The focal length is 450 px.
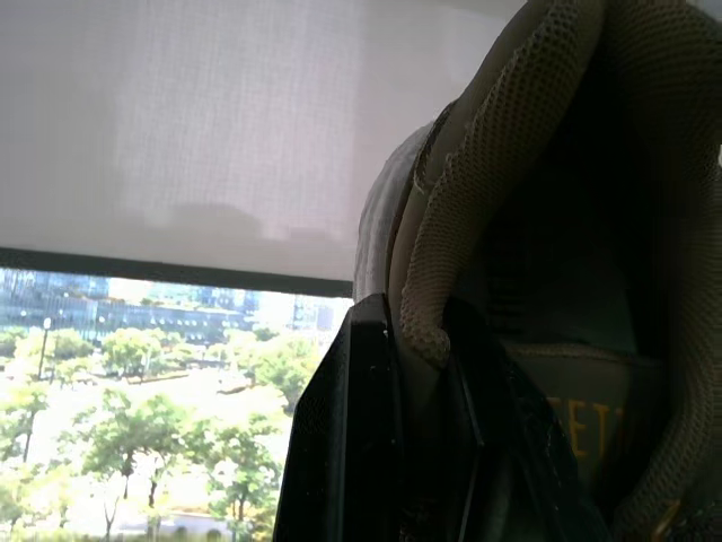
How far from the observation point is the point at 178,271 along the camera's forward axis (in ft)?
2.37

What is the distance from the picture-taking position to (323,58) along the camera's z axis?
781 mm

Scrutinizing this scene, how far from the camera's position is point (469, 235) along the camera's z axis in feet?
0.24

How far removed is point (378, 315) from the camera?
7.7 cm

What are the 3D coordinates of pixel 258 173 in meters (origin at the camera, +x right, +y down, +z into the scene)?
(-0.176, -0.165, 0.751)

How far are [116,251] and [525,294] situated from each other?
72.7 cm

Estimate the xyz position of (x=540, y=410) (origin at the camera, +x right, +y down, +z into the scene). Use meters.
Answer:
(0.026, 0.020, 0.065)

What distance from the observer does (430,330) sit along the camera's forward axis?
0.238ft

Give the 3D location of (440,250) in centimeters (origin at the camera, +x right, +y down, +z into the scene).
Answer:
(1.2, -0.3, 7.2)

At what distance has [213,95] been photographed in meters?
0.73

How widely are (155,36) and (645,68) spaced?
31.88 inches

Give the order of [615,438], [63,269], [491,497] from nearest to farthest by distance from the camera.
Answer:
1. [491,497]
2. [615,438]
3. [63,269]

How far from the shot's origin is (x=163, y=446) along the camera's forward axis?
74.8 cm

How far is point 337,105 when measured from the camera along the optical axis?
2.589ft

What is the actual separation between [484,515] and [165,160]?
758 mm

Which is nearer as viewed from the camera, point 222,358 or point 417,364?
point 417,364

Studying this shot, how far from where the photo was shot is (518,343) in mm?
105

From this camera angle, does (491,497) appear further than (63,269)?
No

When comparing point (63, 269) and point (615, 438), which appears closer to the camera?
point (615, 438)

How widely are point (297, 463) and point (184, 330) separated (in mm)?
751

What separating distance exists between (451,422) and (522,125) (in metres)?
0.05

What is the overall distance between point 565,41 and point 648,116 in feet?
0.07

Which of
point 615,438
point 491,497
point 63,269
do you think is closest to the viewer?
point 491,497
